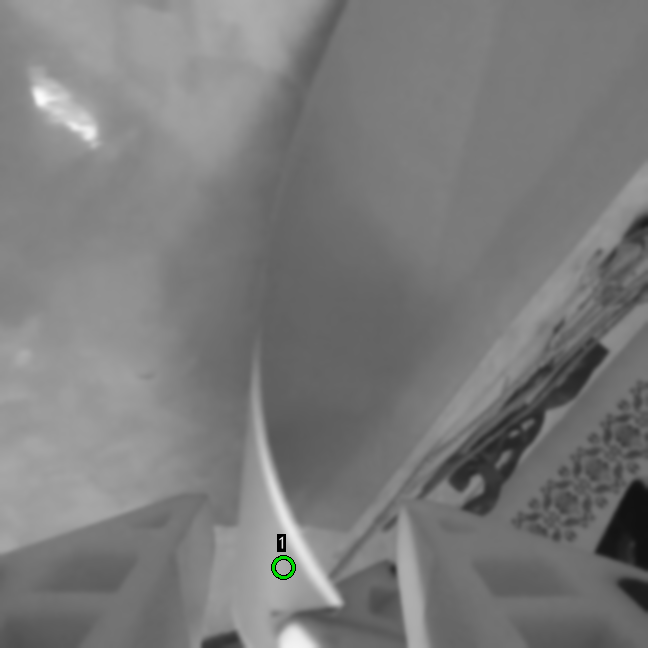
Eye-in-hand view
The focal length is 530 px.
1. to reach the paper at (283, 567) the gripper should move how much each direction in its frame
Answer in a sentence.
Getting the fingertips onto the paper at (283, 567) requires moving 0.6 cm to the left, 5.3 cm down and 3.5 cm forward.
